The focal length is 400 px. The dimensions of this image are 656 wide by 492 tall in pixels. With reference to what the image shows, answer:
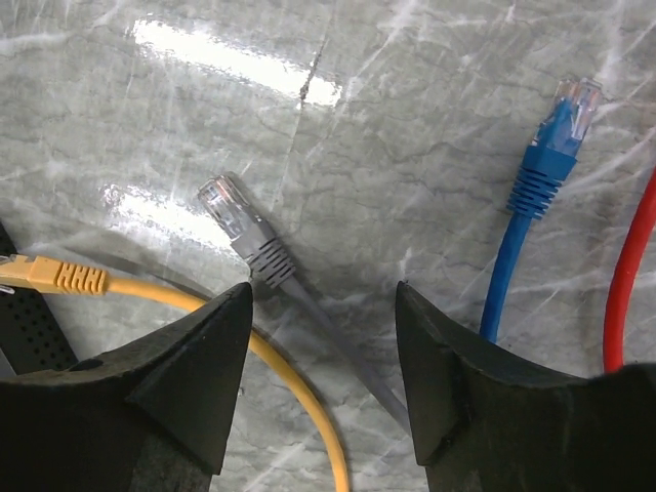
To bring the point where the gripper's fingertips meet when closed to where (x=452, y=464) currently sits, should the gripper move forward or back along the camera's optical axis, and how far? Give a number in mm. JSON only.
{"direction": "back", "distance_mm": 72}

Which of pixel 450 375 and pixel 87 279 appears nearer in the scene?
pixel 450 375

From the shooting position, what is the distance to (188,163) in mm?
145

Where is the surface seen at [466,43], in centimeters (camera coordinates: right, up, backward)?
(4.2, 6.4, -12.7)

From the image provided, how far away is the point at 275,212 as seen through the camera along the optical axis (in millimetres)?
147

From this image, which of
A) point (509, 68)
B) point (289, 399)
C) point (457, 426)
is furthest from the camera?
point (289, 399)

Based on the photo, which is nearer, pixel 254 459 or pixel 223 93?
pixel 223 93

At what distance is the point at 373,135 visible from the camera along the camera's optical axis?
13.7cm

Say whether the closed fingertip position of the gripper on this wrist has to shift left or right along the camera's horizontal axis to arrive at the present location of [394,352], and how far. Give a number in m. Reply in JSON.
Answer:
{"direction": "right", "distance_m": 0.028}

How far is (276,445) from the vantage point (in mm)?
173

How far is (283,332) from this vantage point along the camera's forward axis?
15.9cm

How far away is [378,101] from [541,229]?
0.072m

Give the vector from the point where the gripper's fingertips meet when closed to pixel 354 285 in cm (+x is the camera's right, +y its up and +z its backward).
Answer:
(1.2, 0.3, -0.2)

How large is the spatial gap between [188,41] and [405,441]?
0.172 metres

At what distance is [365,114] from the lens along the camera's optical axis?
13.6cm

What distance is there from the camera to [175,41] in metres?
0.135

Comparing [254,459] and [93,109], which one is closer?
[93,109]

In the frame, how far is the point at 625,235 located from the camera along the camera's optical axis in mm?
138

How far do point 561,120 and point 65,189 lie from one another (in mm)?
174

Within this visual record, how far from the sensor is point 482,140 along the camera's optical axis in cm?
13.5

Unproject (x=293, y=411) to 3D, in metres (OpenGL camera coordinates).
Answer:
(-0.017, -0.070, -0.168)

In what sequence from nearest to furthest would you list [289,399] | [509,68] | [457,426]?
[457,426]
[509,68]
[289,399]

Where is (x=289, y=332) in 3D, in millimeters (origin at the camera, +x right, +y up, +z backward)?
(-18, -35, -159)

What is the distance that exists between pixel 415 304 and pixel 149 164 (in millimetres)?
106

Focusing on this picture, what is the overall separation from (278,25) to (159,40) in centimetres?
4.1

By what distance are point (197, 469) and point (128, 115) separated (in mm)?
118

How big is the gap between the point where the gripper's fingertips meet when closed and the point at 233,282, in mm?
35
